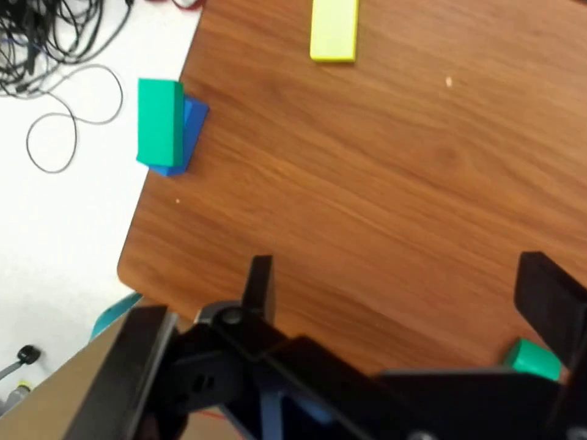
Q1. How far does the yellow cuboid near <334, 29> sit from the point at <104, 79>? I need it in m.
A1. 1.174 metres

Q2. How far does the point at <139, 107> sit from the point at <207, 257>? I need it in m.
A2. 0.132 metres

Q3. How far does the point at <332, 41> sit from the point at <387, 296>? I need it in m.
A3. 0.193 metres

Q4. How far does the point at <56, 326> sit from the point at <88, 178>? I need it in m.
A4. 0.548 metres

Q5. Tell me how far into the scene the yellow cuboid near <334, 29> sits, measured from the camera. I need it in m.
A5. 0.304 metres

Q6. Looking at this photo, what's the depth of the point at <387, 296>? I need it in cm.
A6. 34.8 centimetres

